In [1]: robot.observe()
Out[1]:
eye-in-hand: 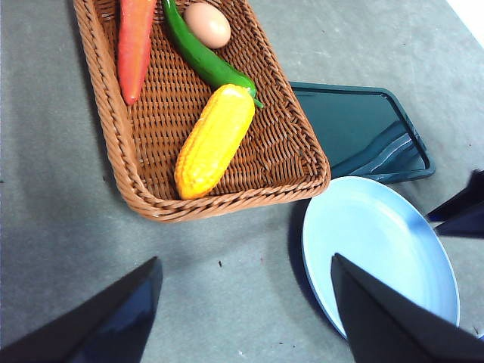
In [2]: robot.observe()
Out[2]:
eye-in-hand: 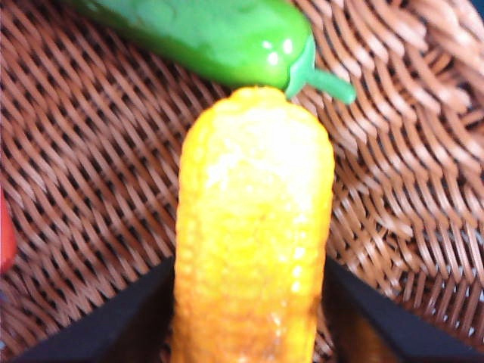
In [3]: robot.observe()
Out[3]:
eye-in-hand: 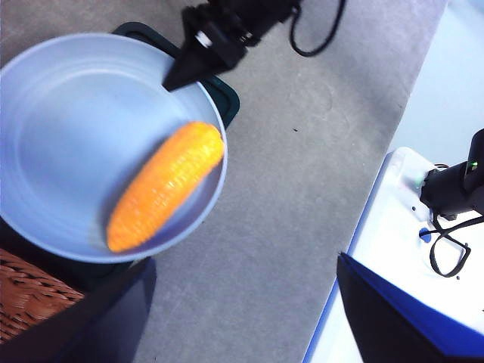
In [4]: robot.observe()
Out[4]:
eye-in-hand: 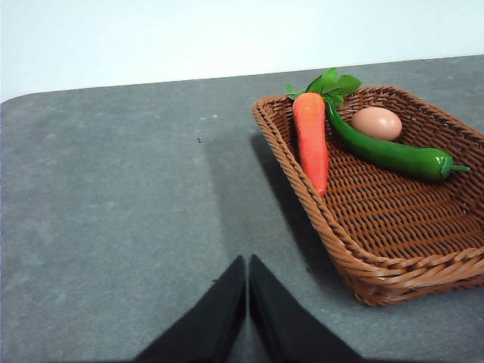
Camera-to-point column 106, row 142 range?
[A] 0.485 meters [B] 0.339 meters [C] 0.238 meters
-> [A] 0.485 meters
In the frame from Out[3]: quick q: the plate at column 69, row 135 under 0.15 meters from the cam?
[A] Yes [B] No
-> [B] No
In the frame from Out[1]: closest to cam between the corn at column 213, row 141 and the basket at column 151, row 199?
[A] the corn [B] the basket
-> [B] the basket
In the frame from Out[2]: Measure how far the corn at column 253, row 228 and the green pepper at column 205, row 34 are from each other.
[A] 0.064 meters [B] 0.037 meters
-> [A] 0.064 meters
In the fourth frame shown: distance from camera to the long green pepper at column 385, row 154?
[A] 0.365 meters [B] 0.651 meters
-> [A] 0.365 meters
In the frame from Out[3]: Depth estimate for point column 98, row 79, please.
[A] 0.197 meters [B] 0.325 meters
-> [B] 0.325 meters
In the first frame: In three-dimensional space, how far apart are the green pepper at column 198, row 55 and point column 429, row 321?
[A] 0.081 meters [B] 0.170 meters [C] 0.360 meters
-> [C] 0.360 meters
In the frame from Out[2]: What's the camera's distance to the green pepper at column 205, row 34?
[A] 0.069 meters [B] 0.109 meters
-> [B] 0.109 meters
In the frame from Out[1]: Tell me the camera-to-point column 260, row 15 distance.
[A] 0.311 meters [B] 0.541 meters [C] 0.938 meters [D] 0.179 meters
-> [B] 0.541 meters
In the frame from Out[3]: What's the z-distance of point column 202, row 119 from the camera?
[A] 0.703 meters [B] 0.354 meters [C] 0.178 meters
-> [B] 0.354 meters
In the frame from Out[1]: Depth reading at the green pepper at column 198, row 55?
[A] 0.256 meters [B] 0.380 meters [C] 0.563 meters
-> [B] 0.380 meters
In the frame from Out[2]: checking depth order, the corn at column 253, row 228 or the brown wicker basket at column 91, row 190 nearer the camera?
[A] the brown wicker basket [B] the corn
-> [B] the corn
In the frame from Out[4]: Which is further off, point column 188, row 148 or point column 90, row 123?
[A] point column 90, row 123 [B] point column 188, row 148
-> [A] point column 90, row 123
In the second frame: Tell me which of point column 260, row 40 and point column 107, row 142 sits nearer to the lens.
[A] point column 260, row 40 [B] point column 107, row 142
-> [A] point column 260, row 40
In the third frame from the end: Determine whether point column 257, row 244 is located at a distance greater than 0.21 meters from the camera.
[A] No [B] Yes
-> [A] No
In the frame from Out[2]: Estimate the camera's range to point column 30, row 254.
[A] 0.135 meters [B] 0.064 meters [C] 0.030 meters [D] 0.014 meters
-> [A] 0.135 meters
